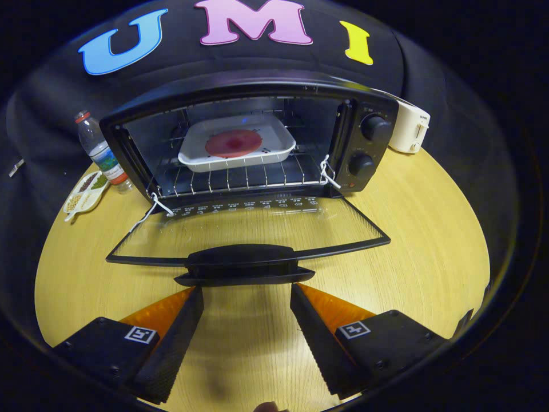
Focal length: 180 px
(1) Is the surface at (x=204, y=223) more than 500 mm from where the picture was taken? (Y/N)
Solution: N
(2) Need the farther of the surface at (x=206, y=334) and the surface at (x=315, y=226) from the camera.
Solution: surface at (x=315, y=226)
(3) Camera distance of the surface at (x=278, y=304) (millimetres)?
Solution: 170
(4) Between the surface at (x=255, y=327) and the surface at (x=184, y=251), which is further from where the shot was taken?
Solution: surface at (x=184, y=251)
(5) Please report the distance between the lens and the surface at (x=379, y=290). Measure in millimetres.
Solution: 177
